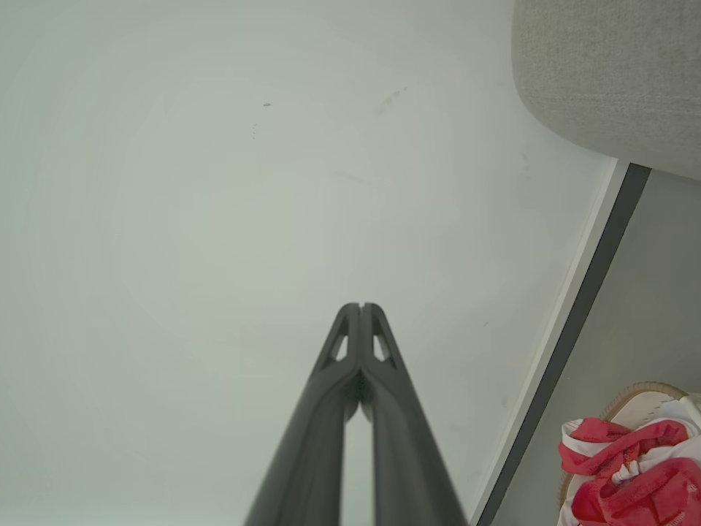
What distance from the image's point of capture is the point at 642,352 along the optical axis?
53.9cm

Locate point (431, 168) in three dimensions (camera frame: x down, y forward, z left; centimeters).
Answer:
(-14.5, 55.2, -12.3)

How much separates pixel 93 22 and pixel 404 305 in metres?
0.593

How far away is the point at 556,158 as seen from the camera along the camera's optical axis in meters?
0.551

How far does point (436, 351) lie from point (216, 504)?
0.690 m

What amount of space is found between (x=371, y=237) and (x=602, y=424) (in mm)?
417

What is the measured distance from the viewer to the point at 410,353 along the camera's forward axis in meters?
0.691

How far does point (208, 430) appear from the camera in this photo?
74.9 cm

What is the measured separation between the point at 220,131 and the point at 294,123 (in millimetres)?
104

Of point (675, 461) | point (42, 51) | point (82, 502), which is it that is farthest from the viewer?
point (82, 502)

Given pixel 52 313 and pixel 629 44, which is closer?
pixel 629 44

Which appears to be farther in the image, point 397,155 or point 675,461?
point 397,155

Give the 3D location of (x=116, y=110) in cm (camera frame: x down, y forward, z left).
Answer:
(-20.7, 50.0, 31.8)

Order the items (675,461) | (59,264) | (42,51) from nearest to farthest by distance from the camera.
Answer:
(675,461)
(42,51)
(59,264)

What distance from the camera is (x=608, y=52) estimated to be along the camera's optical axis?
0.739ft

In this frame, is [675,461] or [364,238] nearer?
[675,461]

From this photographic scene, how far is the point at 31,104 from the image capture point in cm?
48.7

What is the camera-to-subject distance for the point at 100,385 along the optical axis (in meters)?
0.683

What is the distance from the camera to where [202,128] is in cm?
51.6

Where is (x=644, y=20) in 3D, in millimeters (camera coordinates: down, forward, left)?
(-136, 192, -164)

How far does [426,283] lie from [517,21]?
39.3cm

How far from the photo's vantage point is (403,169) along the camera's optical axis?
551 mm

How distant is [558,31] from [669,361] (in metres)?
0.503
